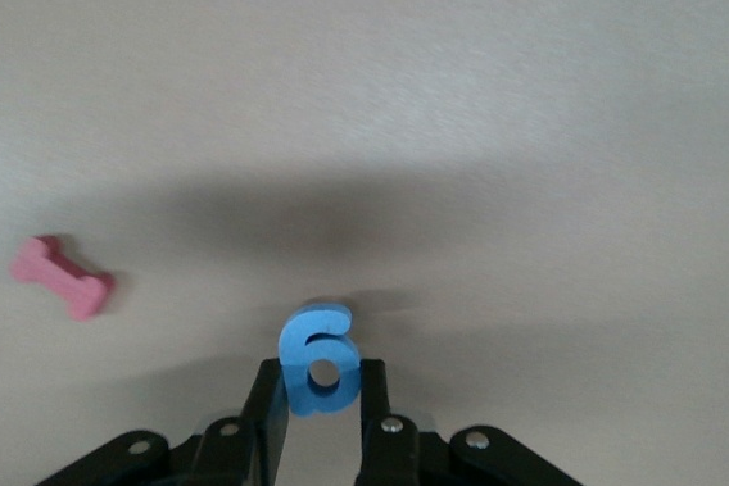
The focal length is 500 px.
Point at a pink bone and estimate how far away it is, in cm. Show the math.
Pixel: (62, 275)
Edges: (22, 247), (104, 305)
Apparent span = sqrt((104 - 22)^2 + (305 - 247)^2) = 100 px
Actual span ≈ 3.3 cm
Depth = focal length * actual span / apparent span = 500 * 3.3 / 100 = 16.5 cm
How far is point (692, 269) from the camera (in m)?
0.163
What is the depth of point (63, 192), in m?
0.170
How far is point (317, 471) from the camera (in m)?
0.175
